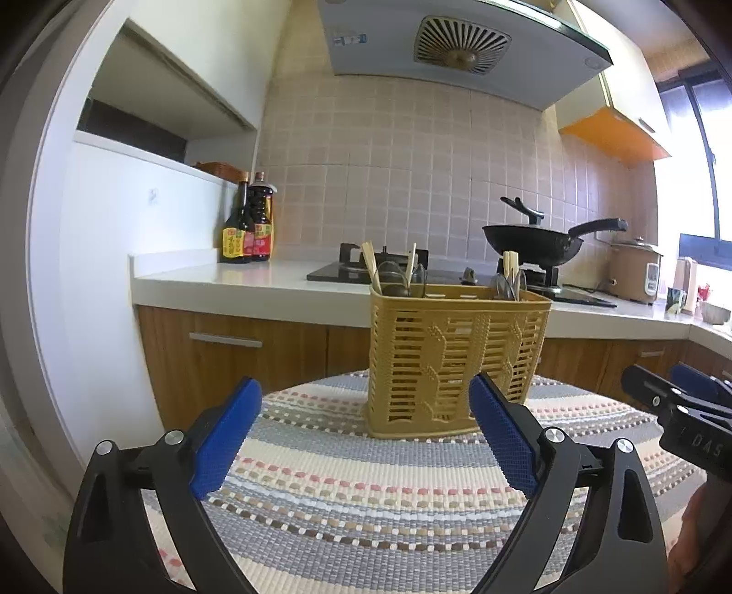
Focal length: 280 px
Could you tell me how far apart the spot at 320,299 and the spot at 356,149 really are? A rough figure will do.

75 cm

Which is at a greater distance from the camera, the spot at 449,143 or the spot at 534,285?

The spot at 449,143

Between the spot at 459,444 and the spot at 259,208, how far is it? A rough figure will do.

83 cm

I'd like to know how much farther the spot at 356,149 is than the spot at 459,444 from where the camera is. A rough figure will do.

66 cm

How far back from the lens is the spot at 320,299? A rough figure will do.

40 cm

